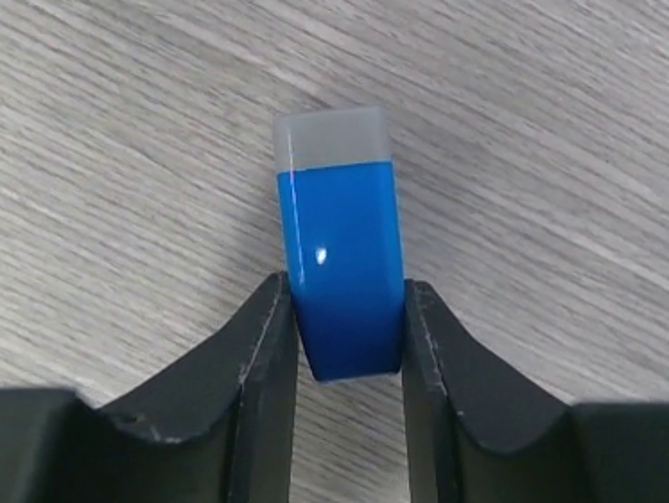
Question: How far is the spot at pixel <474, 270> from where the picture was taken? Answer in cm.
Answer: 17.2 centimeters.

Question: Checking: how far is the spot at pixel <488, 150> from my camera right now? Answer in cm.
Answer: 17.1 centimeters.

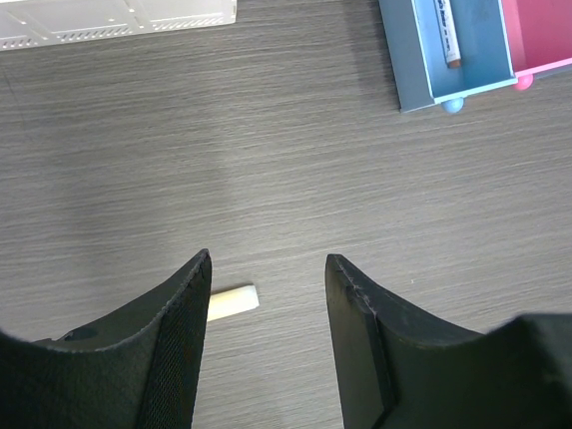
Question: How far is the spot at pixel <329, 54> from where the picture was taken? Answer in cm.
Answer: 37.7 centimeters.

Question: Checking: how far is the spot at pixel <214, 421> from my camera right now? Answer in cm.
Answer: 40.7 centimeters.

